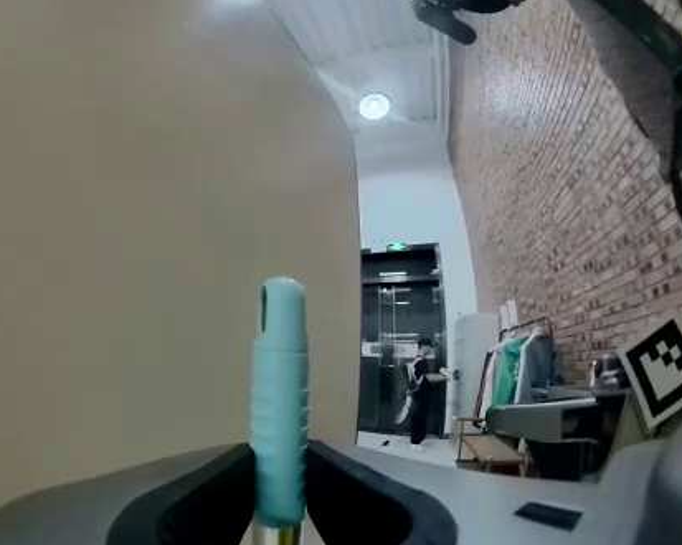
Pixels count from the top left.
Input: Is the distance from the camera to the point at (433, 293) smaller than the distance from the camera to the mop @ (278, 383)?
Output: No.
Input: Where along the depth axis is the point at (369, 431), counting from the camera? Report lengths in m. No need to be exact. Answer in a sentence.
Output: In this image, the depth of the point at (369, 431) is roughly 3.8 meters.
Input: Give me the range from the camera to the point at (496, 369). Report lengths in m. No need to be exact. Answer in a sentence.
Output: By my estimate, the point at (496, 369) is 1.9 meters from the camera.
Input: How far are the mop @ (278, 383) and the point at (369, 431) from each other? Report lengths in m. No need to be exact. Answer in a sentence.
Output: Measured in 3D, the distance from the mop @ (278, 383) to the point at (369, 431) is 4.5 meters.
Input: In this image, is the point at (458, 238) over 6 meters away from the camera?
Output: No.
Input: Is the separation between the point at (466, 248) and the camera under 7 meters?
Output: Yes.
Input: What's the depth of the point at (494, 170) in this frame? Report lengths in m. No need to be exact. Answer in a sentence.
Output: The camera sees the point at (494, 170) at a depth of 2.9 meters.
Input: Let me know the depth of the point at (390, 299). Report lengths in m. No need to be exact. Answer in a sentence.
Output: The distance between the lens and the point at (390, 299) is 4.4 meters.
